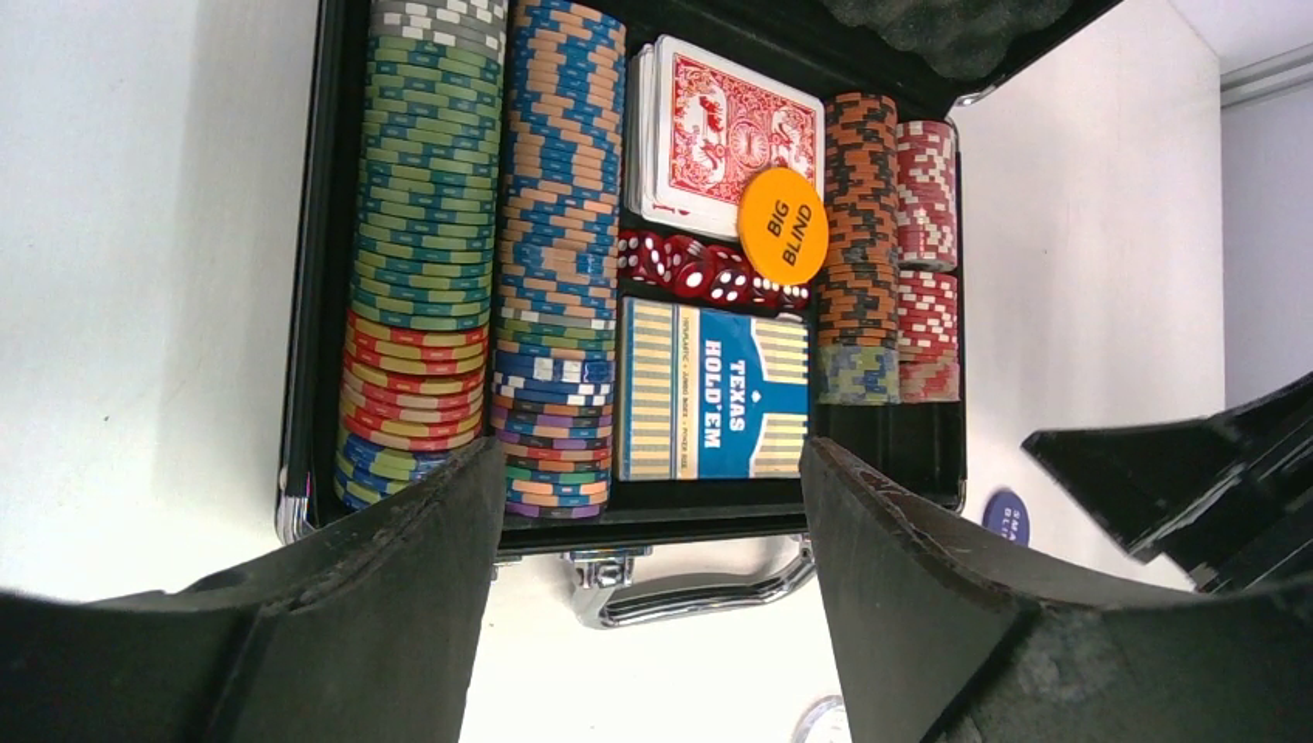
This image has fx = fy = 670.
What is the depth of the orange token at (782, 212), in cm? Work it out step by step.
Real span ≈ 5.0 cm
Edges: (782, 166), (782, 285)
Apparent span = 285 - 166 = 119 px
Depth = focal length * real span / apparent span = 670 * 5.0 / 119 = 28.2 cm
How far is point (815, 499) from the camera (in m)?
0.14
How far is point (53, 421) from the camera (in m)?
0.17
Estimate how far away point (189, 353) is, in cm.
18.6
